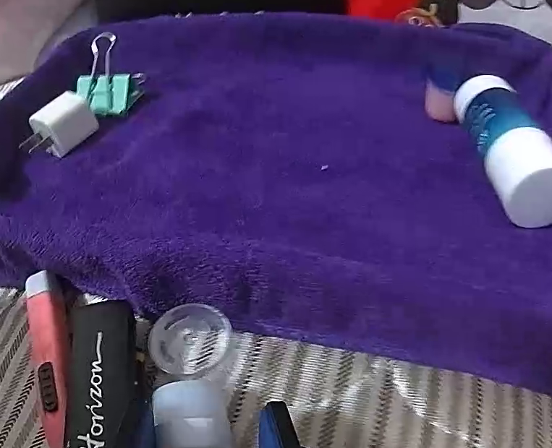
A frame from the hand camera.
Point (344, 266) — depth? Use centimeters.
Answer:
12cm
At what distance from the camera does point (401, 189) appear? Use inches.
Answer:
8in
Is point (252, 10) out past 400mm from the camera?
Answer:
No
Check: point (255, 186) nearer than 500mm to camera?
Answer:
Yes
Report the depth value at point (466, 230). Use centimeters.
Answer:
18cm
